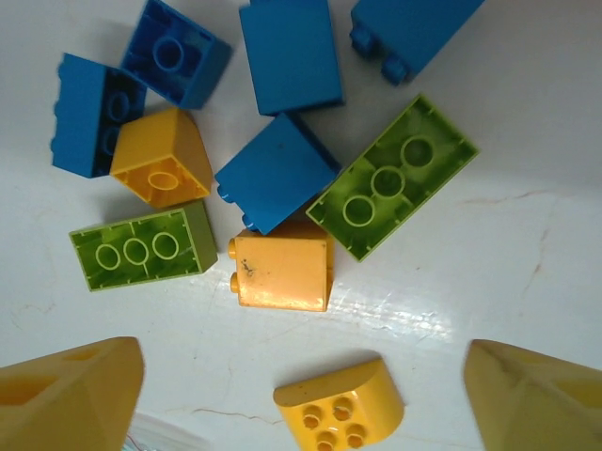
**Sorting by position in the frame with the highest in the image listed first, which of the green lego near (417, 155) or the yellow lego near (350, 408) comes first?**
the green lego

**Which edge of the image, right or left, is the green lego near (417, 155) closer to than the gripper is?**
right

